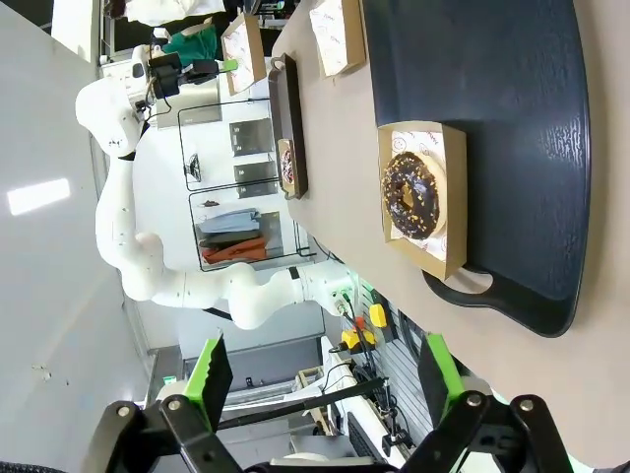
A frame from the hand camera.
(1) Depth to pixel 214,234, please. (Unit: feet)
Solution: 14.0 ft.
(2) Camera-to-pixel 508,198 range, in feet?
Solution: 0.9 ft.
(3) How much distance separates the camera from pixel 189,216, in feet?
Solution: 13.7 ft.
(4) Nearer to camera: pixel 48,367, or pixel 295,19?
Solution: Pixel 295,19.
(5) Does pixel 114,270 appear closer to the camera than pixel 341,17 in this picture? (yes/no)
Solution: No.
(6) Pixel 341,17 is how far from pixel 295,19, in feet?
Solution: 1.1 ft.
